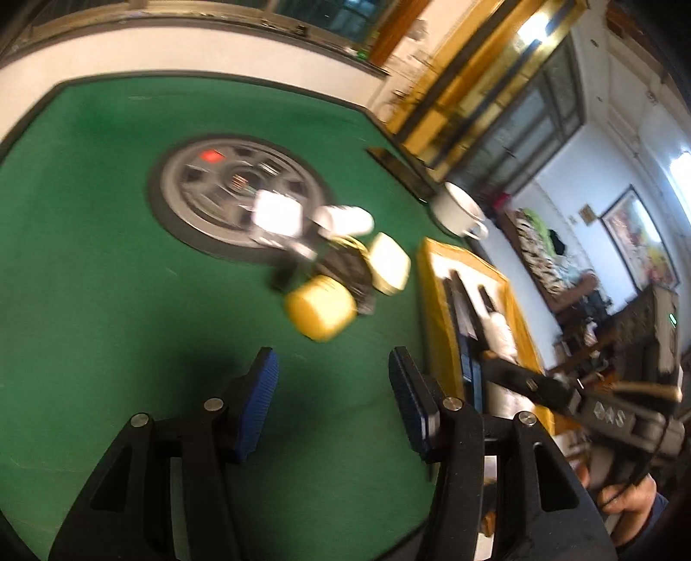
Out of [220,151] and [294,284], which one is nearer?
[294,284]

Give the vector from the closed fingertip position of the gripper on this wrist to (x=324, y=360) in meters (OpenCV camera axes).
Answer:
(-0.007, 0.027, 0.082)

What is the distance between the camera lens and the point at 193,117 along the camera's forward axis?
31.2 centimetres

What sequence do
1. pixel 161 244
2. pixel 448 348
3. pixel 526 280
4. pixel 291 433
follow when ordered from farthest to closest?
pixel 526 280 > pixel 448 348 > pixel 161 244 > pixel 291 433

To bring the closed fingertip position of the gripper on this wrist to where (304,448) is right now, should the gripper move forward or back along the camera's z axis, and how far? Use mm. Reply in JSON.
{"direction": "forward", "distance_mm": 34}

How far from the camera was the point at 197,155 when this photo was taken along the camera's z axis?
0.27m

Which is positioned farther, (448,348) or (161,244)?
(448,348)

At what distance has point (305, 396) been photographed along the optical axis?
18.8 cm

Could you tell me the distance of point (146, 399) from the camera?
5.16 inches

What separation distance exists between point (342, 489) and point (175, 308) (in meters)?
0.18

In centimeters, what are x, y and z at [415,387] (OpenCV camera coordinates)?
(2.8, 3.5, 8.4)

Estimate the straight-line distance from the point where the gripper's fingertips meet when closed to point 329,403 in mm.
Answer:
86

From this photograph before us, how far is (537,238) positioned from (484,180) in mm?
1310

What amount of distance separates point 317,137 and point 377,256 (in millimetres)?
294

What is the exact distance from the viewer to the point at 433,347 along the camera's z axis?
0.26 metres

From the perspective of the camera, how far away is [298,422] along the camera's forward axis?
175mm

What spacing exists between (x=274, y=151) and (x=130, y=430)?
37.7 centimetres

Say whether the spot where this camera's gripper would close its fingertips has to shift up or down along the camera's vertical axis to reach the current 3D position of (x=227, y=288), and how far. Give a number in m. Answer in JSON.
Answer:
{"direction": "up", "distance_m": 0.033}

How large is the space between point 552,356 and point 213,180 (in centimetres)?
365.8

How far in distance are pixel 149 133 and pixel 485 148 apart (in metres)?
3.13

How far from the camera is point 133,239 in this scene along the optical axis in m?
0.18

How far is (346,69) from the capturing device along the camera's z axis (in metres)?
1.09

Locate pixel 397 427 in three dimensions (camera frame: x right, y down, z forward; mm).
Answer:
(57, 125, 208)

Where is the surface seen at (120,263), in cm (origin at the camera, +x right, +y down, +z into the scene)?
(-17.3, -1.8, 16.5)

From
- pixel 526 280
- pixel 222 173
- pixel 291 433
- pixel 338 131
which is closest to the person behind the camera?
pixel 291 433

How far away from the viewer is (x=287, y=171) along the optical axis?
12.96 inches

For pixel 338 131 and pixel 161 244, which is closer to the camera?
pixel 161 244
